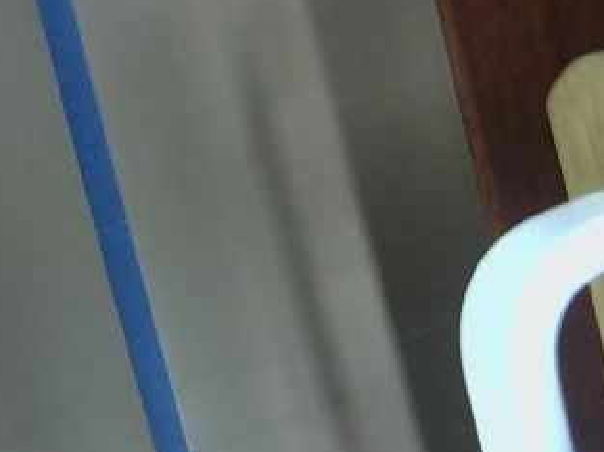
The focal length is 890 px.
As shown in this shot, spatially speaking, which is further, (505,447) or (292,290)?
(292,290)

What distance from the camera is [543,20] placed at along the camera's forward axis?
0.570 feet

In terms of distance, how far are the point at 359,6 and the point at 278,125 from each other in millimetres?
47

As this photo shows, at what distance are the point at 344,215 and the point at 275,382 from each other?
58 millimetres

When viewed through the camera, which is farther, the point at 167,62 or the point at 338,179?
the point at 338,179

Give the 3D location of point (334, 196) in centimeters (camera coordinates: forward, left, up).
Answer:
(28.8, -1.0, 1.0)

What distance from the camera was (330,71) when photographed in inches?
11.16

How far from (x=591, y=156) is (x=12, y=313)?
164 millimetres

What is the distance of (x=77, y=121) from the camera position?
253 millimetres

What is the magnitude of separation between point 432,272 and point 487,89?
11.6 cm

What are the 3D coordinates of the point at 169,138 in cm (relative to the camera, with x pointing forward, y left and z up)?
(26.5, 4.0, 2.6)

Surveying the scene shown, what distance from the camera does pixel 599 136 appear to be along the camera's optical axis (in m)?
0.163

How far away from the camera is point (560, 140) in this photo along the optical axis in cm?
17.2

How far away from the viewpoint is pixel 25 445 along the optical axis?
256 millimetres

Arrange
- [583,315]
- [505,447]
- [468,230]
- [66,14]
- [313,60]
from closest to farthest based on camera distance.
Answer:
[505,447] < [583,315] < [66,14] < [313,60] < [468,230]

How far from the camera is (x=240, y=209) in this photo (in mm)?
276

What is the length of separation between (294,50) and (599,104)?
0.133 m

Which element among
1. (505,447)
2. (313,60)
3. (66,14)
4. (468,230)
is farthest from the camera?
(468,230)

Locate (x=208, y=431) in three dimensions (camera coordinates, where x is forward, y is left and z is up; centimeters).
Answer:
(27.8, 2.9, -6.4)

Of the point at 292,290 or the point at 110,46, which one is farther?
the point at 292,290

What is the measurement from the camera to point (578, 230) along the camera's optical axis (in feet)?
0.483

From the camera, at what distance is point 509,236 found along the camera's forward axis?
15.1 cm

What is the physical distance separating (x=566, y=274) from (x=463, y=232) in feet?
0.538
